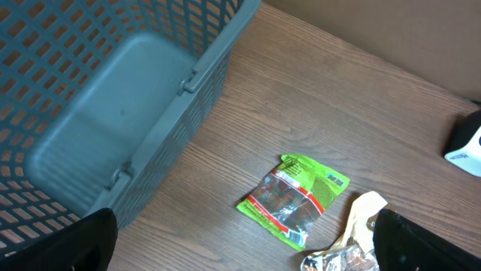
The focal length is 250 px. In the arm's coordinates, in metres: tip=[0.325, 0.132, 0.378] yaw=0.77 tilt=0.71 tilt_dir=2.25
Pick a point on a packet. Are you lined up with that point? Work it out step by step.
Packet: pixel (297, 190)
Spot straight below the gripper: (224, 203)
Error right in the picture: about 0.131 m
Error up in the picture: about 0.025 m
Picture right, in the arm's axes = (cos(yaw), sin(yaw)) = (cos(0.77), sin(0.77)) = (0.718, 0.696)
Picture up, in the arm's axes = (-sin(yaw), cos(yaw)) = (-0.696, 0.718)
Move = error right * picture right + error up * picture up = 0.131 * (0.718, 0.696) + 0.025 * (-0.696, 0.718) = (0.077, 0.109) m
New position = tip + move = (0.325, 0.132) + (0.077, 0.109) = (0.402, 0.241) m
Length of the move = sqrt(0.077^2 + 0.109^2) = 0.133 m
Lined up (within 0.02 m)? 0.133 >= 0.02, so no
